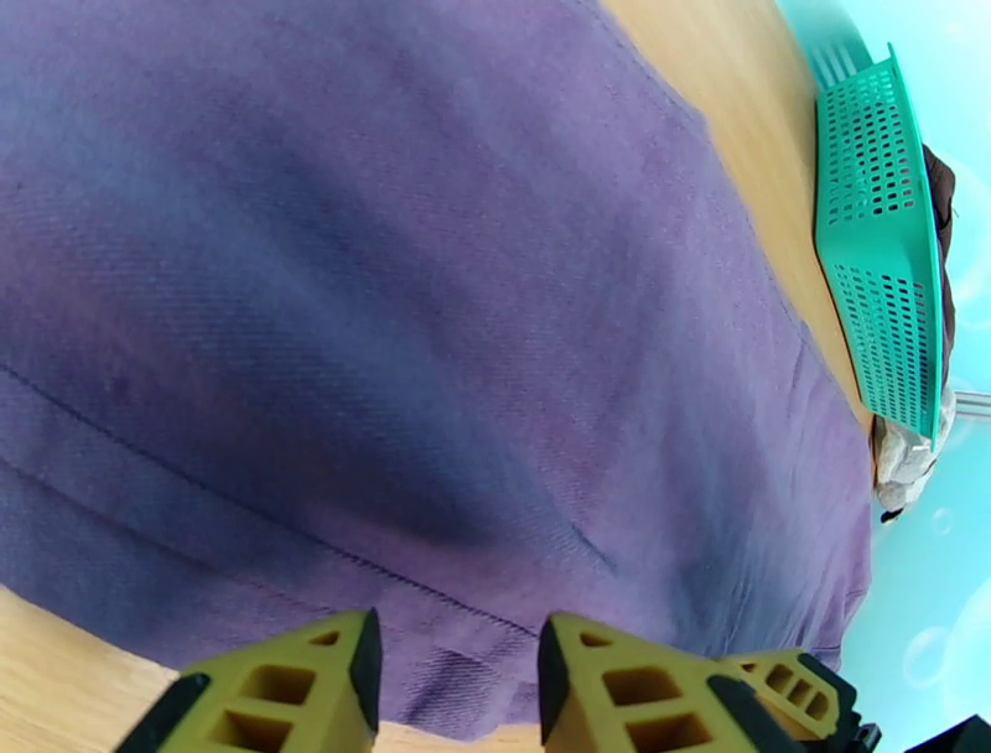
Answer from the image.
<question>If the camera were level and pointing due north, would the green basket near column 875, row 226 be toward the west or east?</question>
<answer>east</answer>
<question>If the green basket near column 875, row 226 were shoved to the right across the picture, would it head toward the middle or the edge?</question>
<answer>the edge</answer>
